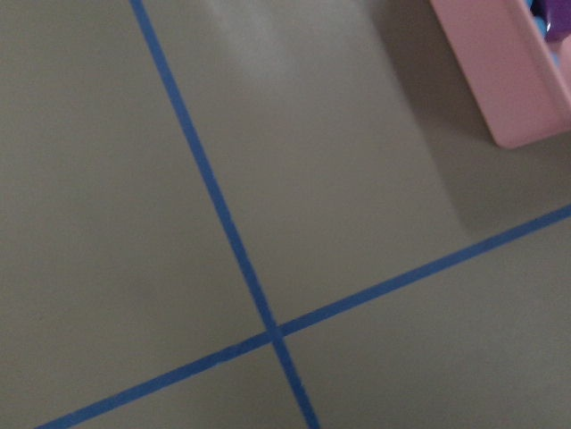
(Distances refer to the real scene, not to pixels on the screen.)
**Question:** distance the point at (396, 363) and the point at (438, 386)
Round it. Write numbers in words.
**Answer:** four centimetres

**Question:** distance the point at (525, 155) and the point at (551, 19)
Round it. Write numbers in words.
**Answer:** twelve centimetres

**Question:** distance the point at (345, 322) and the point at (30, 297)
Round it. Write numbers in words.
**Answer:** twenty-five centimetres

**Question:** Could you estimate how far the point at (551, 19) is from the camera? Round it. Write numbers in words.
**Answer:** thirty-five centimetres

**Question:** Find the distance between the point at (438, 386) and the camera. Round it. Write numbers in words.
**Answer:** thirty-four centimetres

**Question:** Range to the point at (345, 322)? Round it. Write numbers in words.
**Answer:** thirty-four centimetres

**Question:** For this image, determine the depth of the point at (30, 297). Round it. Write numbers in words.
**Answer:** thirty-three centimetres

**Question:** Find the distance between the point at (525, 155) and the camera. Round it. Write numbers in words.
**Answer:** thirty-six centimetres

